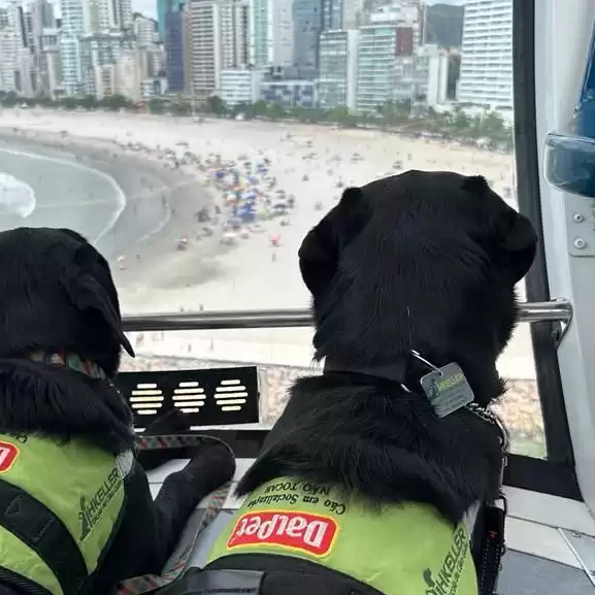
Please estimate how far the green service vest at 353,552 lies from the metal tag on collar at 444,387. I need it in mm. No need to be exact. 150 mm
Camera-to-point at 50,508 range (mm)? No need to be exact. 802 mm
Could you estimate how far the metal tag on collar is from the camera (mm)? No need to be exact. 671 mm
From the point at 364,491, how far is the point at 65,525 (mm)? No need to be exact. 309 mm
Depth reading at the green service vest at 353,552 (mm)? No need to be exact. 607 mm
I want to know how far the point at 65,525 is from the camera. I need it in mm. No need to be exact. 809 mm
